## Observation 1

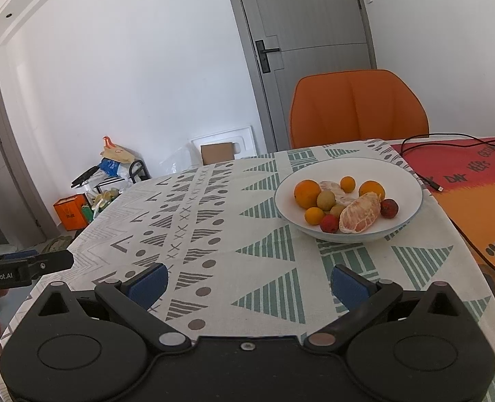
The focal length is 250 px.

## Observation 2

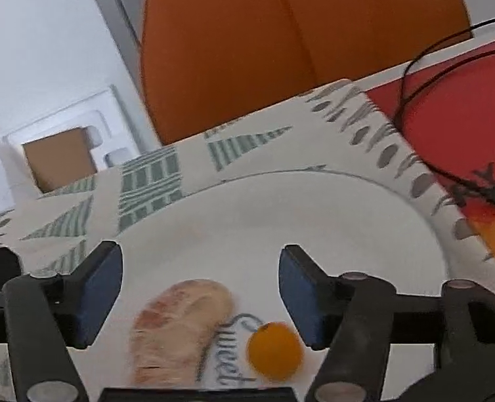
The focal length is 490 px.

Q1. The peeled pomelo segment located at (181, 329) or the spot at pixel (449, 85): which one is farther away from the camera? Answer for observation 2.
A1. the spot at pixel (449, 85)

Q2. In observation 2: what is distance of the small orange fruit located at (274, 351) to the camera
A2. 20.2 centimetres

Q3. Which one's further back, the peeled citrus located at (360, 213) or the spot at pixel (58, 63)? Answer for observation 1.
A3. the spot at pixel (58, 63)

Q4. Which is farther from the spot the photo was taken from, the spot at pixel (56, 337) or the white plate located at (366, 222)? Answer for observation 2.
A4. the white plate located at (366, 222)

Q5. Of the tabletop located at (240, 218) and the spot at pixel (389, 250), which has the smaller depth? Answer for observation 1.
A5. the spot at pixel (389, 250)

